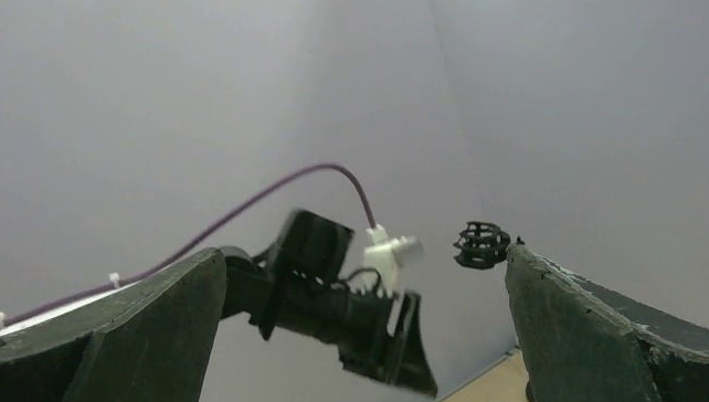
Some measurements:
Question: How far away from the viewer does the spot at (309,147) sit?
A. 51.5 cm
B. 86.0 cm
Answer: B

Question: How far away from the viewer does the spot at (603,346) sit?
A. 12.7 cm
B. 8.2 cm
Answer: B

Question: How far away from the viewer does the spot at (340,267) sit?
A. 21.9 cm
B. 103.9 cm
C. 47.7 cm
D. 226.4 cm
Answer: C

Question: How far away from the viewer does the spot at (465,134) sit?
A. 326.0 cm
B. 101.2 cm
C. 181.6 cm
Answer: B

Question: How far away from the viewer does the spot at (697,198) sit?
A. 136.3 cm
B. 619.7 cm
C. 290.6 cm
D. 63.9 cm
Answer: D

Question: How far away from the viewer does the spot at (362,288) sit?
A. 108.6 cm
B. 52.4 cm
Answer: B

